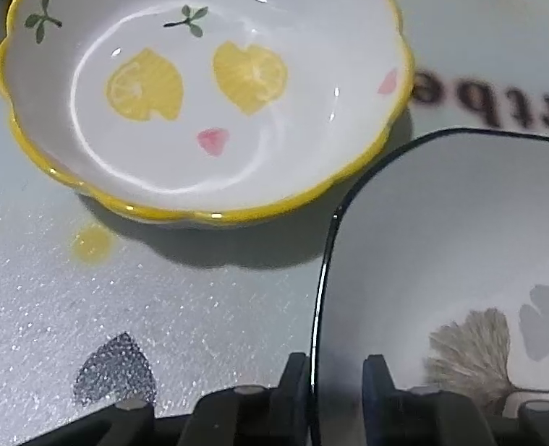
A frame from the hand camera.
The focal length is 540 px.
[request] Is there a yellow-rimmed lemon bowl in this image?
[reply] yes
[request] distance from camera to the square white plate @ column 528, row 249? Roughly is fine. Use a full sentence. If something is missing from the image, reply "NOT_FOUND".
[reply] The camera is separated from the square white plate @ column 528, row 249 by 20 cm.
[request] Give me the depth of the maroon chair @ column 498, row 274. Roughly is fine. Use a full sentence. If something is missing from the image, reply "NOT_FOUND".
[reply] NOT_FOUND
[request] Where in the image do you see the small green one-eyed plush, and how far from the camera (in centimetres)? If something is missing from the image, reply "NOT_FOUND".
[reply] NOT_FOUND
